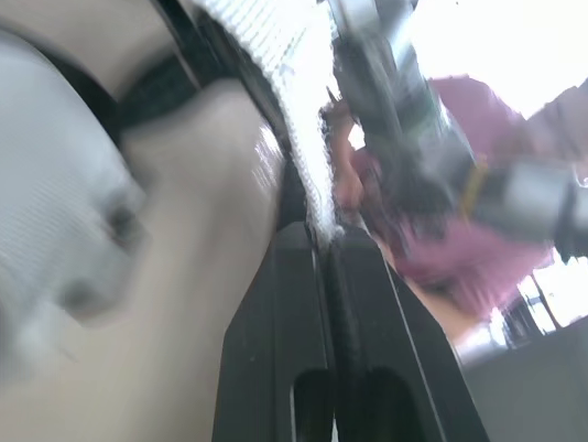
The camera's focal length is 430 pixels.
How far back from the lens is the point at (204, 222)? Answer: It's roughly 28.9 centimeters from the lens.
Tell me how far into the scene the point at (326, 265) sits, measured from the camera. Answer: 7.7 centimeters or so.
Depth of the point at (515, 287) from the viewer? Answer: Around 87.6 centimeters.
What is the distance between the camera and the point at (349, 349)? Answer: It's roughly 6.1 centimeters from the lens.
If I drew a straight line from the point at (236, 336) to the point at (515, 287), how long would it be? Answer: I'd say 93.6 centimeters.
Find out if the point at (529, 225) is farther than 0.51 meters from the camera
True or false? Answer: false
